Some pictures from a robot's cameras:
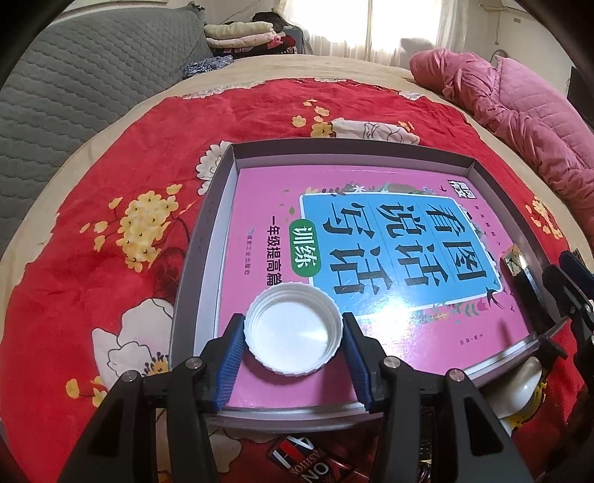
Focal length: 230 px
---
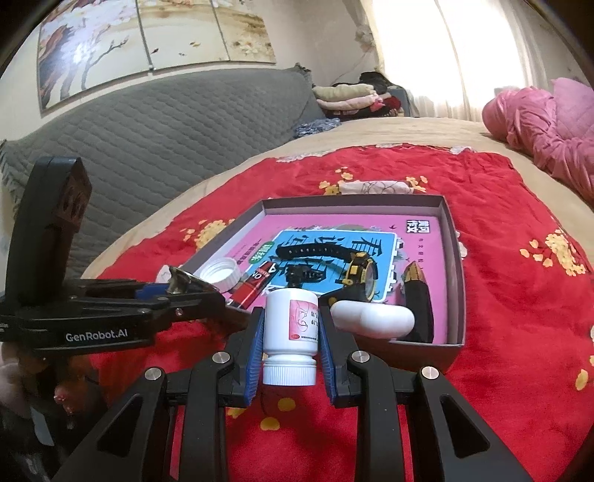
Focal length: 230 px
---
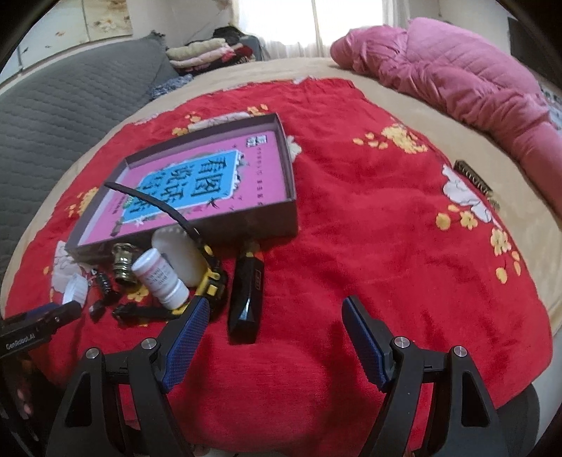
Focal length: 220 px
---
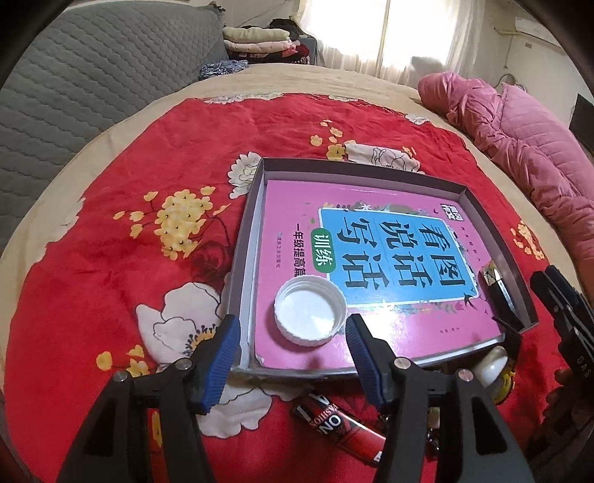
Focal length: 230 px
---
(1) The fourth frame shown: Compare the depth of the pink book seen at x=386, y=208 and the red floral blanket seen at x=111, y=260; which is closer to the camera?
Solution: red floral blanket
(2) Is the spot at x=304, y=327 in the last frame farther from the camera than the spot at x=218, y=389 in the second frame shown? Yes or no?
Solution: Yes
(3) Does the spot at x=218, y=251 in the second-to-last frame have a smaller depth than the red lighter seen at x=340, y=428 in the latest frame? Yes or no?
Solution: No
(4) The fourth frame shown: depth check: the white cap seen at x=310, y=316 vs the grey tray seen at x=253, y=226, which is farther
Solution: grey tray
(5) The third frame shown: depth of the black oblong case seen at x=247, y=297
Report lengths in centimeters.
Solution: 14.1
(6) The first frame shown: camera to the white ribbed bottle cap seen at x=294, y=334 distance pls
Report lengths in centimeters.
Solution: 11.4
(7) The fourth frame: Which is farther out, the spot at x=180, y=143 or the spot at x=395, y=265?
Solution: spot at x=180, y=143
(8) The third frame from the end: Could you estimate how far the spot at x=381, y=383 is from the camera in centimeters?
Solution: 6.3
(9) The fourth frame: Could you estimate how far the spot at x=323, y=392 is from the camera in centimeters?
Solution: 13.8
